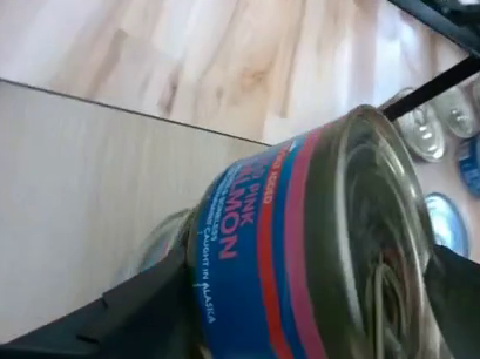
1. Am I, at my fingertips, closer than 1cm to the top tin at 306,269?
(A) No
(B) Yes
(A)
